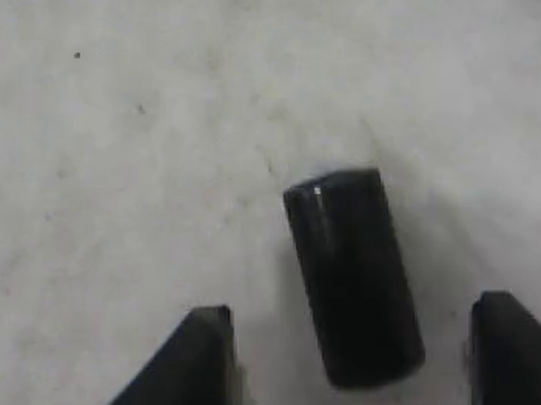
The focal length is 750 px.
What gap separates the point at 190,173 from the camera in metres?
0.15

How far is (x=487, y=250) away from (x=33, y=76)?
0.09m

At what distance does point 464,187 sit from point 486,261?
14 millimetres

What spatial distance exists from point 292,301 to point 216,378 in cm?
5.1

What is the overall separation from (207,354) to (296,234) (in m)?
0.04

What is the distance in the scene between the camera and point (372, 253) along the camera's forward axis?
0.14 m

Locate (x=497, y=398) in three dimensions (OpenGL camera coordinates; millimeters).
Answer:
(26, -22, -87)

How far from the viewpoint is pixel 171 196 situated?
14.8 cm

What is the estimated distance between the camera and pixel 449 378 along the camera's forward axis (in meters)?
0.11

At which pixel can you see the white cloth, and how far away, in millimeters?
(77, 102), 149 millimeters

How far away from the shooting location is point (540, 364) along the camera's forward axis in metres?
0.09

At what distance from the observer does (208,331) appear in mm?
109

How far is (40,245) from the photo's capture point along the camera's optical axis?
153 millimetres

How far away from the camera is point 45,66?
0.15m

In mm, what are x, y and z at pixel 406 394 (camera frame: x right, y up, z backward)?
(26, -36, -147)
